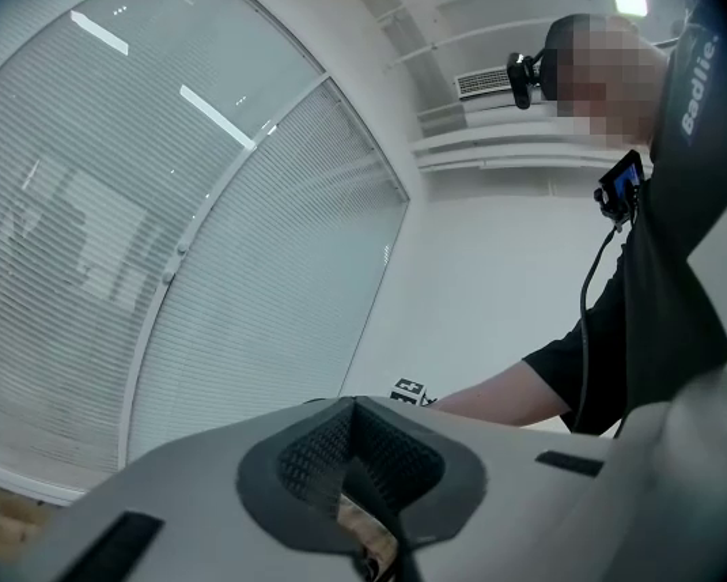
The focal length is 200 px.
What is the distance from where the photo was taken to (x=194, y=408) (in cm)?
58.6

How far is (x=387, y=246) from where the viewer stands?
1.477 m

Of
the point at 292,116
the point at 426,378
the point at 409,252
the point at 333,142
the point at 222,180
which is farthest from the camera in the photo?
the point at 409,252

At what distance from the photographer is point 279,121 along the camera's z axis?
713mm

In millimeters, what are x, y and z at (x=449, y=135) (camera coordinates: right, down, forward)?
(601, -1082, 1190)

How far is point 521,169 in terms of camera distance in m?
1.354

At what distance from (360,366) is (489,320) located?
2.795 feet

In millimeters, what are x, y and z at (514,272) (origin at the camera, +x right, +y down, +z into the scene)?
(938, -121, 1126)

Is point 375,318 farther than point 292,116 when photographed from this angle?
Yes

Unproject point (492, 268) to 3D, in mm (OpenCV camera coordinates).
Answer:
(827, -149, 1203)

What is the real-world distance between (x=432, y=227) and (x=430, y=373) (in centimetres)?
107.6

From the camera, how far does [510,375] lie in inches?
11.67

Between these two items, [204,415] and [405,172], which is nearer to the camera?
[204,415]

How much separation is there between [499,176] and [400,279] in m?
1.243

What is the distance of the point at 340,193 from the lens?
3.492ft

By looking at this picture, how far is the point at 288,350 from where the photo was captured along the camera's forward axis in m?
0.922

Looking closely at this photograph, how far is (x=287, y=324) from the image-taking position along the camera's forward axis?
2.974ft

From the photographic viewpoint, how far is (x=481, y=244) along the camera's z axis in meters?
1.305

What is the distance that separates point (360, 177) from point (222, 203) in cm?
82.2

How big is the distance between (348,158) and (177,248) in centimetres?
97.8

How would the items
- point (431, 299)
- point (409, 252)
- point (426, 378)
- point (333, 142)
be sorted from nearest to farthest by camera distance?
point (333, 142) < point (426, 378) < point (431, 299) < point (409, 252)

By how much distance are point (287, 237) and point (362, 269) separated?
21.64 inches

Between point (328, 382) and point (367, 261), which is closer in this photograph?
point (328, 382)
